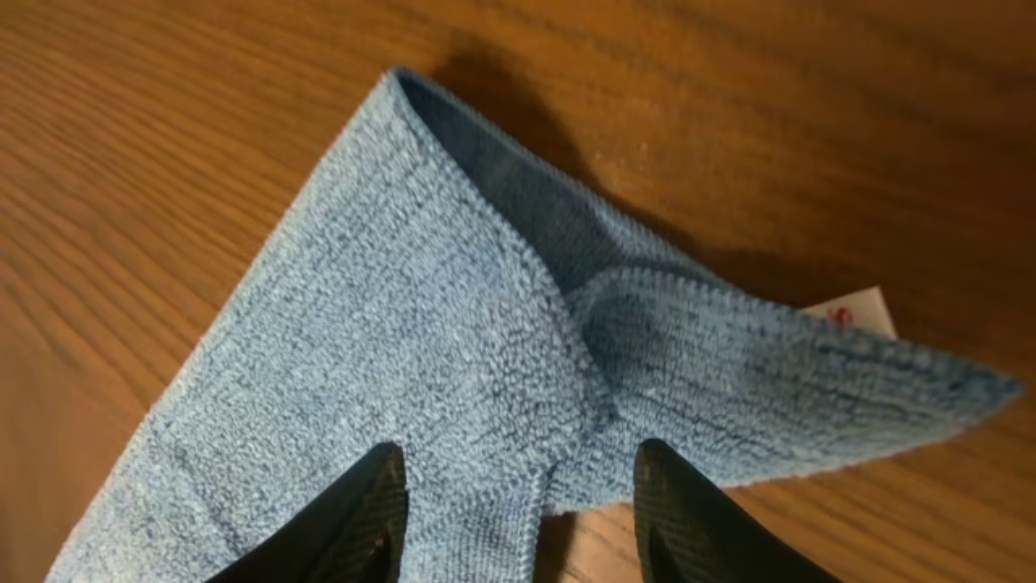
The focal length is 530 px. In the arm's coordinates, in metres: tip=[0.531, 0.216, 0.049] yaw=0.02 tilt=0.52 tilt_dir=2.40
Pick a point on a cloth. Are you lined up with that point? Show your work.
Cloth: at (462, 318)
Spot straight below the gripper: (568, 424)
Offset right in the picture ≈ -0.029 m
Offset up in the picture ≈ 0.025 m
Picture right, in the arm's axes = (cos(yaw), sin(yaw)) = (cos(0.02), sin(0.02)) = (1.000, 0.020)
Picture up, in the arm's axes = (-sin(yaw), cos(yaw)) = (-0.020, 1.000)
Move = offset right × picture right + offset up × picture up = -0.029 × (1.000, 0.020) + 0.025 × (-0.020, 1.000) = (-0.030, 0.024) m
Target = tip + move = (0.531, 0.216) + (-0.030, 0.024) = (0.501, 0.240) m
Distance to move = √((-0.030)² + 0.024²) = 0.038 m
Lined up (within 0.02 m)? 0.038 ≥ 0.02, so no
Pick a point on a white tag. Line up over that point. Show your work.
White tag: at (858, 310)
Spot straight below the gripper: (568, 424)
Offset right in the picture ≈ 0.063 m
Offset up in the picture ≈ 0.029 m
Picture right, in the arm's axes = (cos(yaw), sin(yaw)) = (cos(0.02), sin(0.02)) = (1.000, 0.020)
Picture up, in the arm's axes = (-sin(yaw), cos(yaw)) = (-0.020, 1.000)
Move = offset right × picture right + offset up × picture up = 0.063 × (1.000, 0.020) + 0.029 × (-0.020, 1.000) = (0.062, 0.030) m
Target = tip + move = (0.531, 0.216) + (0.062, 0.030) = (0.593, 0.246) m
Distance to move = √(0.062² + 0.030²) = 0.069 m
Already lined up (within 0.02 m)? 0.069 ≥ 0.02, so no
